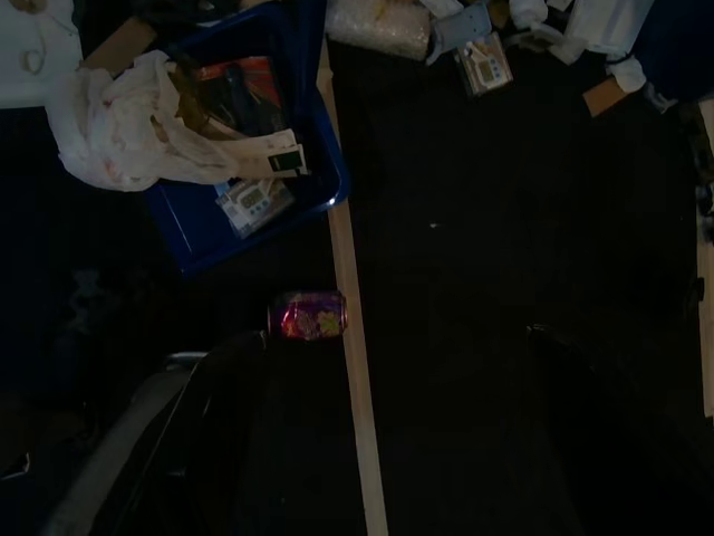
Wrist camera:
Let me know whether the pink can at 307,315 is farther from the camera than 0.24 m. yes
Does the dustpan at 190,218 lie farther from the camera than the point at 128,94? yes
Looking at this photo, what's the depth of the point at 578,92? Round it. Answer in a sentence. From the viewpoint of this photo, the point at 578,92 is 0.60 m away.
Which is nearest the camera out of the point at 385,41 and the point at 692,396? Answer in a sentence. Out of the point at 385,41 and the point at 692,396, closest to the camera is the point at 385,41.
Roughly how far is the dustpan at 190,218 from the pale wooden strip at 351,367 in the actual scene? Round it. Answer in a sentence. The actual distance between the dustpan at 190,218 and the pale wooden strip at 351,367 is close to 0.27 m.
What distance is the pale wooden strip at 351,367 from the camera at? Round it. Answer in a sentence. The distance from the camera to the pale wooden strip at 351,367 is 0.58 m.
